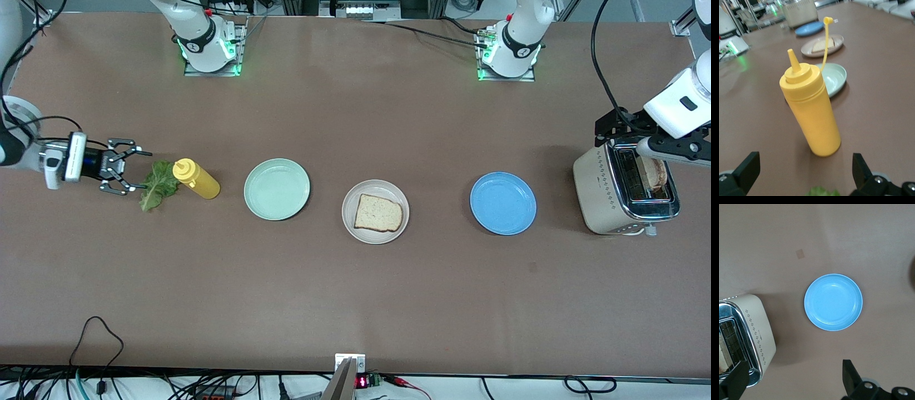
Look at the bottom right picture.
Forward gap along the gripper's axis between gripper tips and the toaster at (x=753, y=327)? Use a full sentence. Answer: The gripper's remaining advance to be level with the toaster at (x=753, y=327) is 27.1 cm.
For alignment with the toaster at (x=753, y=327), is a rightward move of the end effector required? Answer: No.
